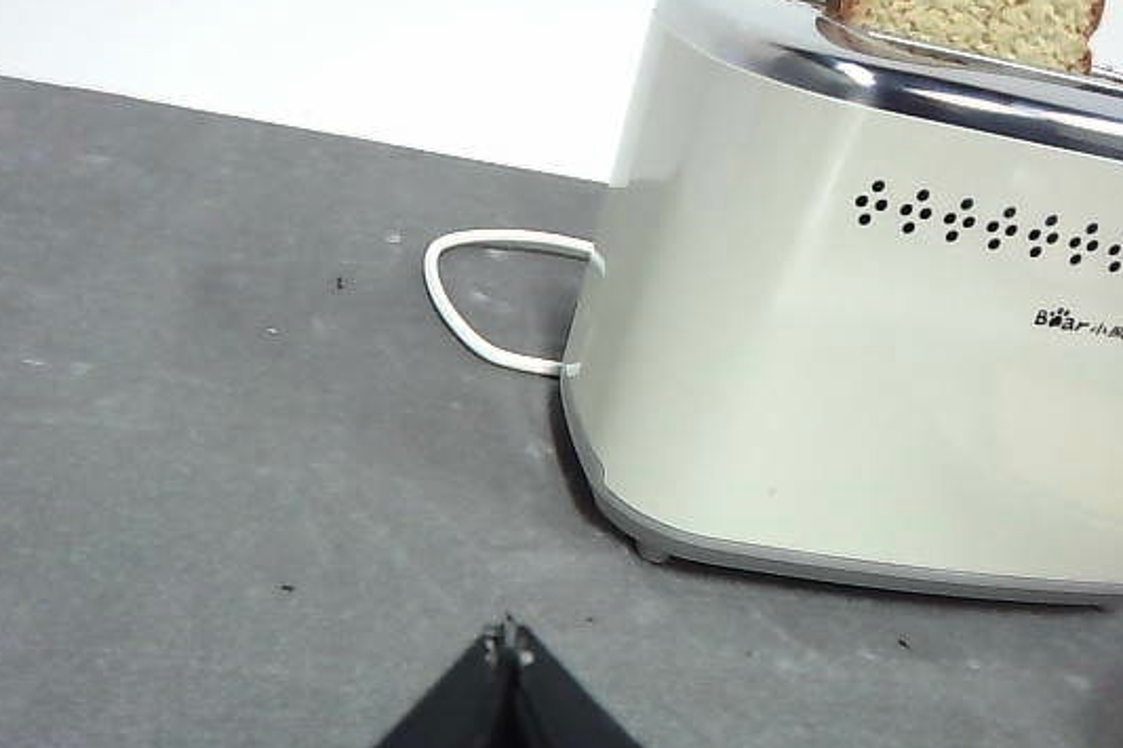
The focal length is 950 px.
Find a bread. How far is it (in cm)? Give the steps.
Pixel: (1008, 9)
Endpoints: (829, 14), (1100, 14)
Apparent size = 1100 - 829 = 271 px
Actual size ≈ 10.1 cm
Distance from the camera = focal length × actual size / apparent size = 950 × 10.1 / 271 = 35.4 cm
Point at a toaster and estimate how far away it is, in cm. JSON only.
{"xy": [862, 359], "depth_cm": 30.0}
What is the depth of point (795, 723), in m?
0.305
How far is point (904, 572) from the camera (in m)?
0.351
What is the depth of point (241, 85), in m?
0.736
